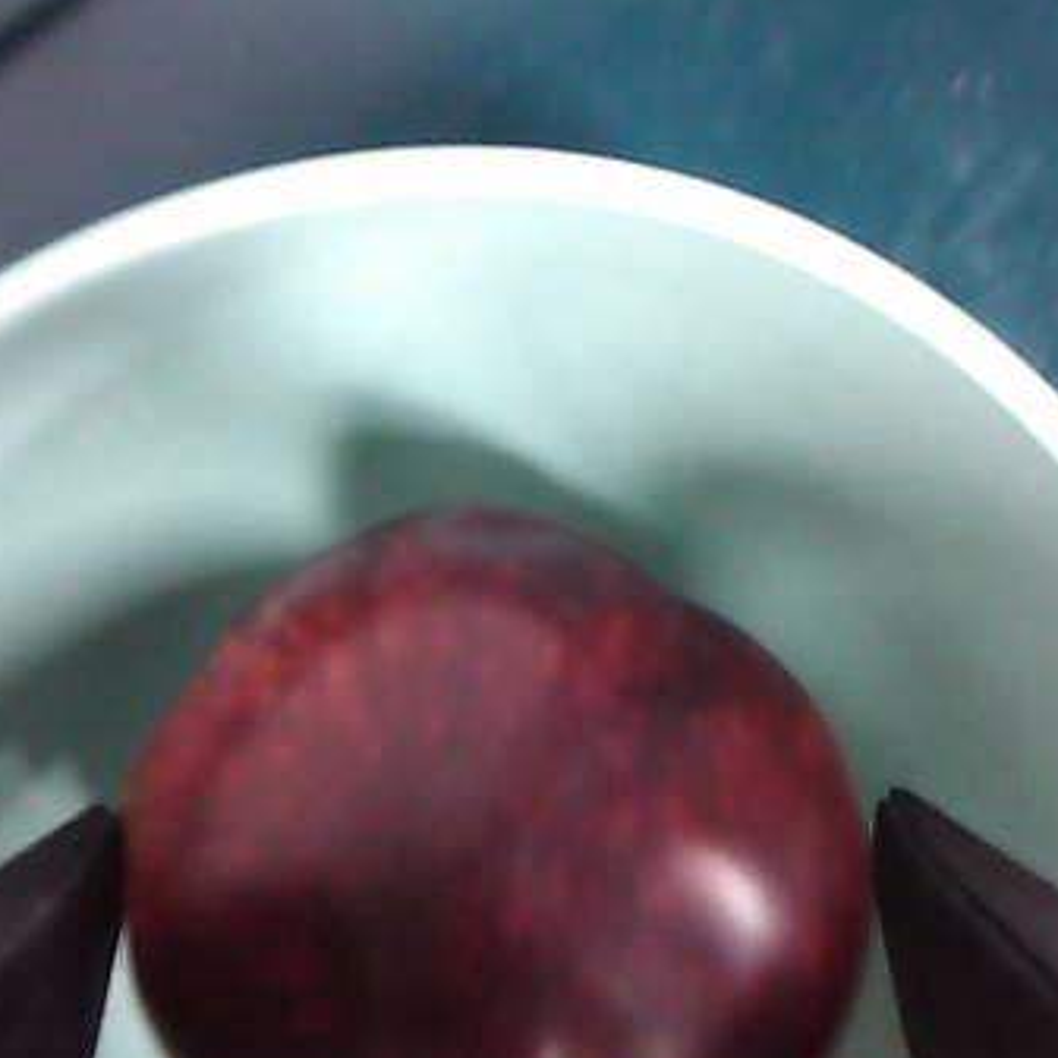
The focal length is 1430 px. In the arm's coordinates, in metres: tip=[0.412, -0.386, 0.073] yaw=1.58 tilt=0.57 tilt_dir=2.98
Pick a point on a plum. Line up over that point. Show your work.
Plum: at (499, 876)
Going straight down, the gripper lands at: (516, 840)
Offset right in the picture ≈ -0.005 m
Offset up in the picture ≈ -0.001 m
Picture right, in the arm's axes = (cos(yaw), sin(yaw)) = (cos(1.58), sin(1.58)) = (-0.009, 1.000)
Picture up, in the arm's axes = (-sin(yaw), cos(yaw)) = (-1.000, -0.009)
Move = offset right × picture right + offset up × picture up = -0.005 × (-0.009, 1.000) + (-0.001) × (-1.000, -0.009) = (0.001, -0.005) m
New position = tip + move = (0.412, -0.386) + (0.001, -0.005) = (0.413, -0.391) m
Length of the move = √(0.001² + (-0.005)²) = 0.005 m
Lined up already (within 0.02 m)? 0.005 < 0.02, so yes
